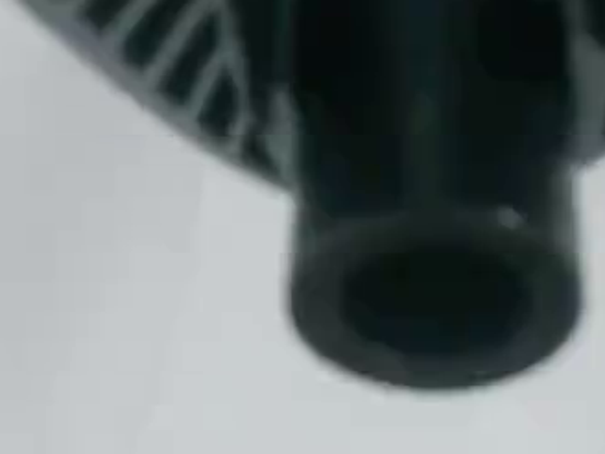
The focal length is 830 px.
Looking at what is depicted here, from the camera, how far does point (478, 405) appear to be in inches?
8.55

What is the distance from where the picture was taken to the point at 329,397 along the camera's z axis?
0.724 ft

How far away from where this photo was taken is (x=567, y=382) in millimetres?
213

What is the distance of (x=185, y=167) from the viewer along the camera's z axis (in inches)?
8.37

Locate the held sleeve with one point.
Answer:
(434,277)
